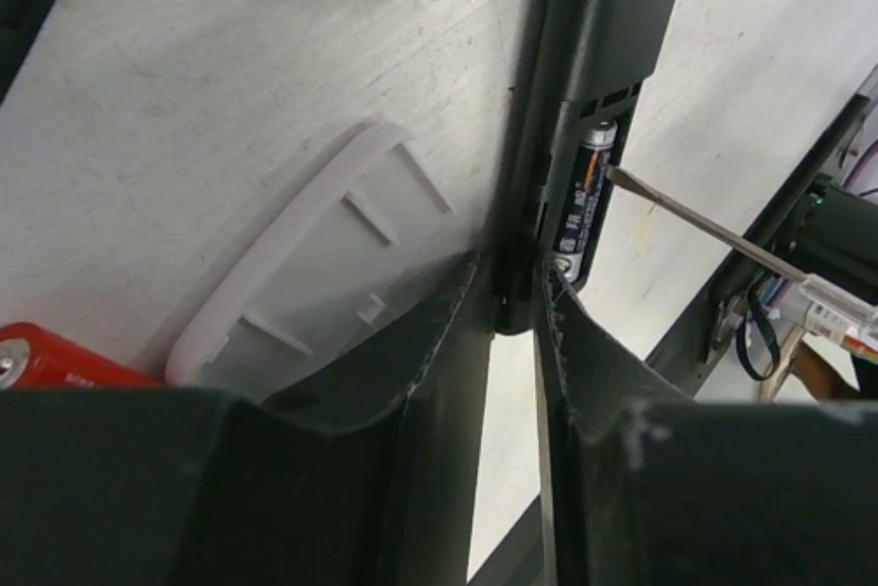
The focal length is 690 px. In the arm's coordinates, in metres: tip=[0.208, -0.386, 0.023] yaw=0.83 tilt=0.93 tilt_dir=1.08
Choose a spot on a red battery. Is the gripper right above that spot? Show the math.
Red battery: pixel (21, 355)
Spot straight below the gripper: (504, 268)
Gap right in the image ≈ -0.078 m
Gap up in the image ≈ 0.048 m, after correcting for the viewing angle (in raw pixels, the point is below the landing spot)
Image right, in the arm's axes = (cos(yaw), sin(yaw)) = (cos(0.83), sin(0.83)) = (0.675, 0.738)
Image up, in the arm's axes = (-sin(yaw), cos(yaw)) = (-0.738, 0.675)
Move = gap right × image right + gap up × image up = -0.078 × (0.675, 0.738) + 0.048 × (-0.738, 0.675) = (-0.088, -0.025) m
Goal = tip + move = (0.208, -0.386) + (-0.088, -0.025) = (0.120, -0.411) m
Length of the move = √((-0.088)² + (-0.025)²) = 0.091 m
Lined up (within 0.02 m)? 0.091 ≥ 0.02, so no
